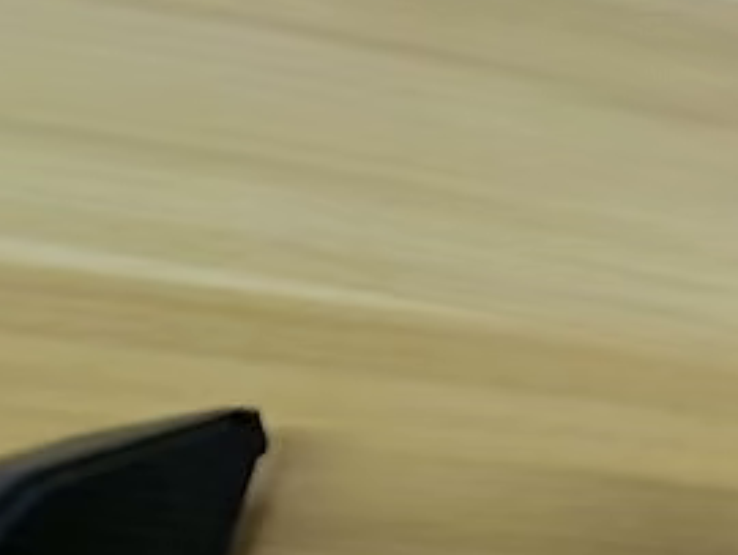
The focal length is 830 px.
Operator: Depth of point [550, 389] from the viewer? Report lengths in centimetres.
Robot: Point [550, 389] sits about 11.5 cm away.
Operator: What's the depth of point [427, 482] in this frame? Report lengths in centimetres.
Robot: Point [427, 482] sits about 10.6 cm away.
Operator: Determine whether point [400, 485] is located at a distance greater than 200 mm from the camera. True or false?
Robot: false
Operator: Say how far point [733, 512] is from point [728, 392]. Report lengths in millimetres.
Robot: roughly 20 mm
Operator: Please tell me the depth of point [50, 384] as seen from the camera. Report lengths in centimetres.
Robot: Maybe 11.9 cm.
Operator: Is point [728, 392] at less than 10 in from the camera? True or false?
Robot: true
